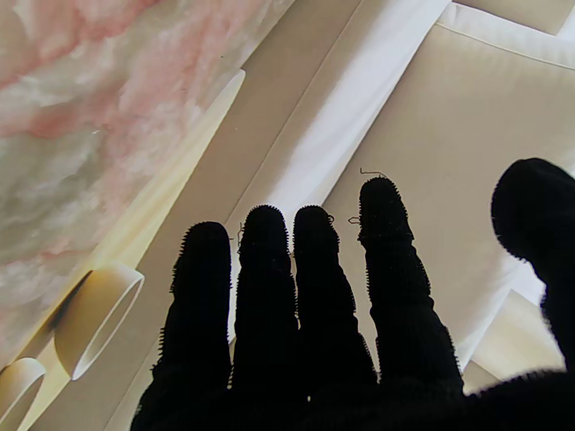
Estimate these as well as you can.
Taking depth into account, the sofa near x=479, y=107 and pixel x=504, y=358 are 26.8 centimeters apart.
Taking depth into account, pixel x=444, y=120 and pixel x=468, y=240 are 13.0 centimeters apart.
Taking depth into account, pixel x=66, y=314 and pixel x=20, y=100 are 26.3 centimeters apart.
Taking depth into account, pixel x=442, y=169 and pixel x=502, y=343 are 19.5 centimeters apart.
From the lens, the sofa near x=479, y=107 is about 32.8 centimeters away.
The range from the camera to pixel x=468, y=240 is 31.9 centimeters.
Of pixel x=442, y=169 and pixel x=20, y=100, nearest the camera position is pixel x=20, y=100.
Pixel x=504, y=358 lies at roughly 31.7 centimeters from the camera.
